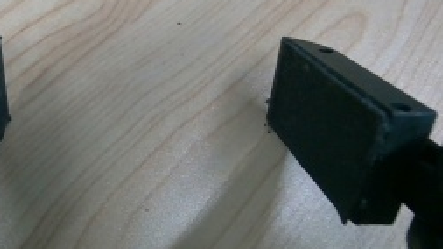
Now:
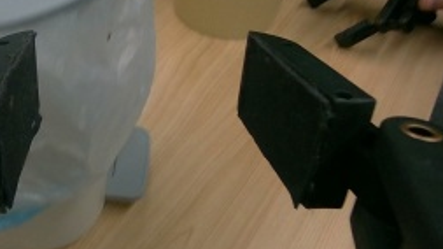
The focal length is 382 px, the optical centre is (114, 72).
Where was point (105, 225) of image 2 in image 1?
out of view
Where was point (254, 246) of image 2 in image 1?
out of view
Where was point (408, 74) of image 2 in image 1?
out of view
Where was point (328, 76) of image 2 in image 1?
on the gripper
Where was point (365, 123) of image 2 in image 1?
on the gripper
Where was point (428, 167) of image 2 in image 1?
on the gripper
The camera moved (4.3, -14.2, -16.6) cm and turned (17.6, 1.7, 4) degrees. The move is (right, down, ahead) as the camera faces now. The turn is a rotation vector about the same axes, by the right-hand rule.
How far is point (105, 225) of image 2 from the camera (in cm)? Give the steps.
Match in image 1: out of view, so can't triangulate
Depth ≈ 31.5 cm
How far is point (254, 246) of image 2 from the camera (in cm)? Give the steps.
Match in image 1: out of view, so can't triangulate
Depth ≈ 30.3 cm
